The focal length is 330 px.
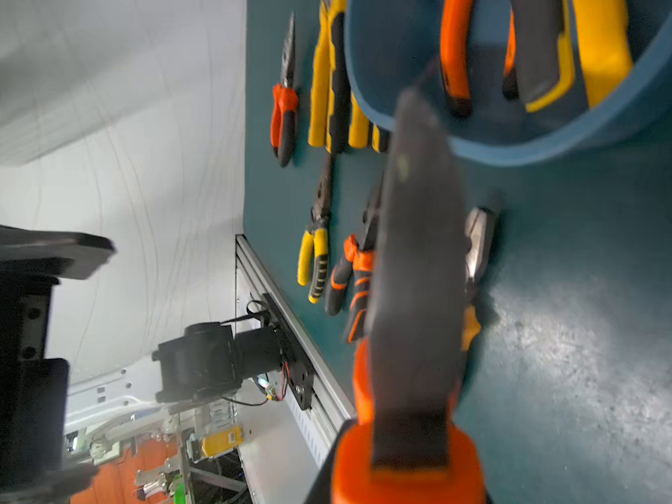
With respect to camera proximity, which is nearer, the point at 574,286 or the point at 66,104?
the point at 574,286

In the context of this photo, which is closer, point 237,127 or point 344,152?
point 344,152

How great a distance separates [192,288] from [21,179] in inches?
11.79

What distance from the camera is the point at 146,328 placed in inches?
29.94

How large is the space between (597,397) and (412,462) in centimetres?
13.8

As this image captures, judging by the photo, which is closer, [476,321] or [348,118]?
[476,321]

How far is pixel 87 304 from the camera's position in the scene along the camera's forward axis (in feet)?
2.27

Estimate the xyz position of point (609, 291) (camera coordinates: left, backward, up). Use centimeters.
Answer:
(-12.3, -13.2, -1.7)

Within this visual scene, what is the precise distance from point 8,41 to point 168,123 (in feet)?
0.61

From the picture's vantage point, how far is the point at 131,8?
538mm

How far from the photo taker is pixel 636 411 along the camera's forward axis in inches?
4.92

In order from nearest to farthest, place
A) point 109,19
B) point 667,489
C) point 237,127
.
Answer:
point 667,489
point 109,19
point 237,127

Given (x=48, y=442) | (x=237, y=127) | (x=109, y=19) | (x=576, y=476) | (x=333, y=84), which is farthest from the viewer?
(x=237, y=127)

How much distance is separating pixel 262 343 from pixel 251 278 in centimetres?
18.6

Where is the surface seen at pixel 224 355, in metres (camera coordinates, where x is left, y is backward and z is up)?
(0.140, -0.461, -0.125)

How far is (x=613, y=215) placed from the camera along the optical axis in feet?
0.42

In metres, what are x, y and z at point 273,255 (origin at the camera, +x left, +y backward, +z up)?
(0.091, -0.542, -0.004)

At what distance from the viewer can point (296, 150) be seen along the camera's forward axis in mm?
440

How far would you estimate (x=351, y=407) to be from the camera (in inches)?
14.12

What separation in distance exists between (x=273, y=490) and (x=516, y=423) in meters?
0.60

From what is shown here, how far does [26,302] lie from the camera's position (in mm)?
193

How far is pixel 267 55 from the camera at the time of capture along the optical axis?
51.5 cm

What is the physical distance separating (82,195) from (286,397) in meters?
0.45
